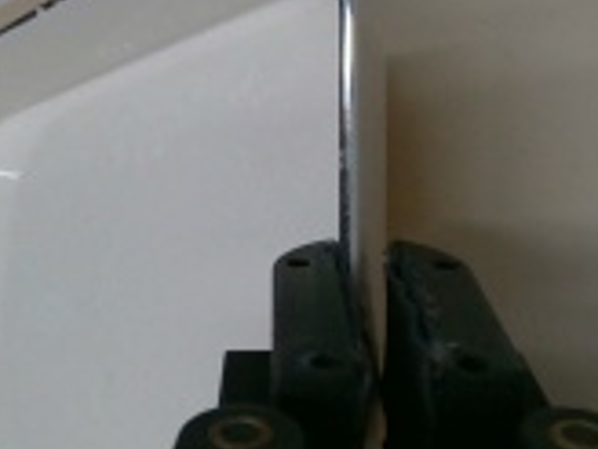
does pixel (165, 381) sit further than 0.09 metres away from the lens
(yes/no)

Yes.

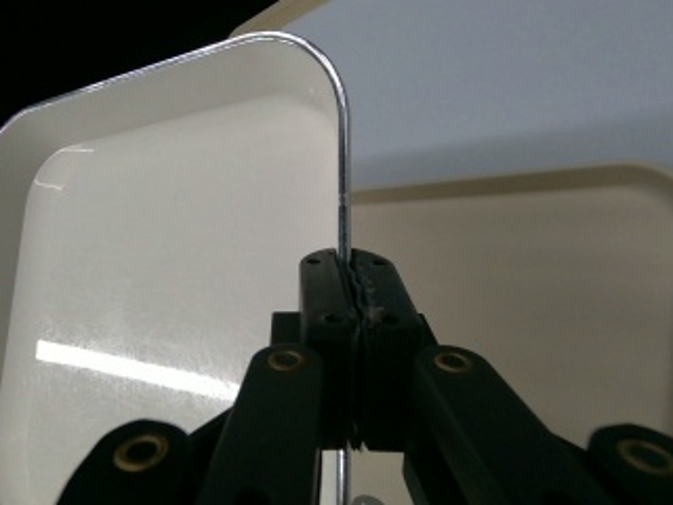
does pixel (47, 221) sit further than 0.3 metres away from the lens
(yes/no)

No.

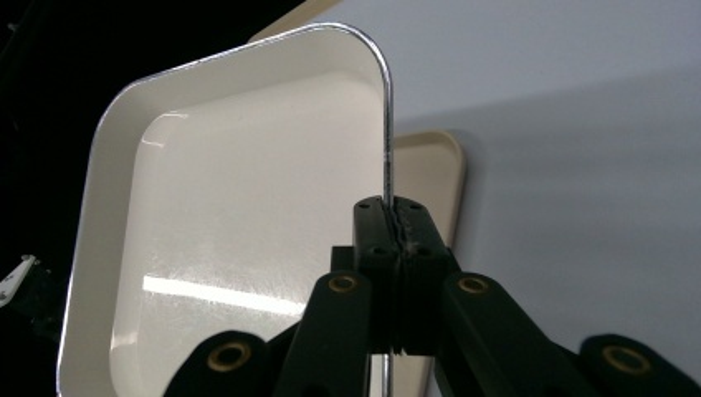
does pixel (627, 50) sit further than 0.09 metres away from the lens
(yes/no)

Yes.

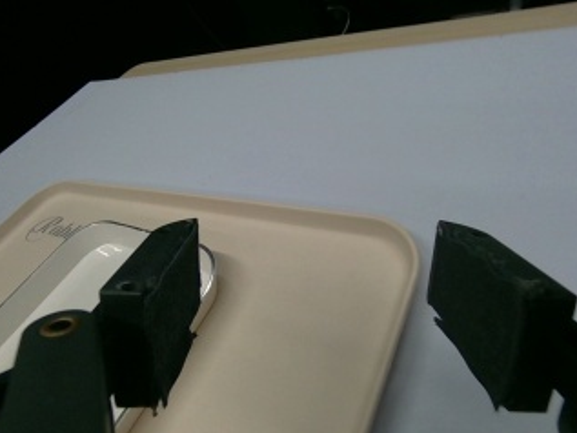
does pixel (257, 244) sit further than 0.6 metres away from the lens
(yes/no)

No.

